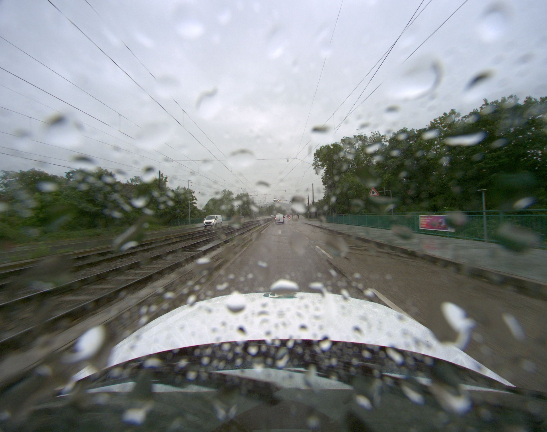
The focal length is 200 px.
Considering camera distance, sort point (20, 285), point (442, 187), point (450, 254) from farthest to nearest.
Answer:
point (442, 187), point (450, 254), point (20, 285)

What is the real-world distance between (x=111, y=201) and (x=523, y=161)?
43334mm

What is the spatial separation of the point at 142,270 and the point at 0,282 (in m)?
3.23

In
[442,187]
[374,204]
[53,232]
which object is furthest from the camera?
[442,187]

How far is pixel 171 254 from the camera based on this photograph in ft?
28.9

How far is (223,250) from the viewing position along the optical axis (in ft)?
26.8

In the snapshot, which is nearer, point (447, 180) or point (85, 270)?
point (85, 270)

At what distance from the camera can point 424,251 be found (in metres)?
7.03

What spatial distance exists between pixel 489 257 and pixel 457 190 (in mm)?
26814

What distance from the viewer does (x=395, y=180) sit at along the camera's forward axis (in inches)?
1435

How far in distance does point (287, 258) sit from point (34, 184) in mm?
62848

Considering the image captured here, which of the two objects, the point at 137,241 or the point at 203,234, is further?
the point at 203,234

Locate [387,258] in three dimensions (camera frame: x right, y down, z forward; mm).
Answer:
(3780, 1467, 7029)

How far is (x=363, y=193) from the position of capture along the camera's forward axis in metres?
27.2

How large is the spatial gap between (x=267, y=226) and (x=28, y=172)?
52005 mm

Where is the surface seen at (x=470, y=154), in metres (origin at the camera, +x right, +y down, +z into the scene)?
(22.73, -6.94, 24.04)

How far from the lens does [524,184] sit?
24640 mm

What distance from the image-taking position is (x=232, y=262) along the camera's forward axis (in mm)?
6751

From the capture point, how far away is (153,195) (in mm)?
37521

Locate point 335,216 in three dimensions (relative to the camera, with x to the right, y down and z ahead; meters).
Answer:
(8.86, 0.33, 31.14)

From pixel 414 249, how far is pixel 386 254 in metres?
0.99

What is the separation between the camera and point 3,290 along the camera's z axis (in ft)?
15.4

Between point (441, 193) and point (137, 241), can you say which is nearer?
point (137, 241)
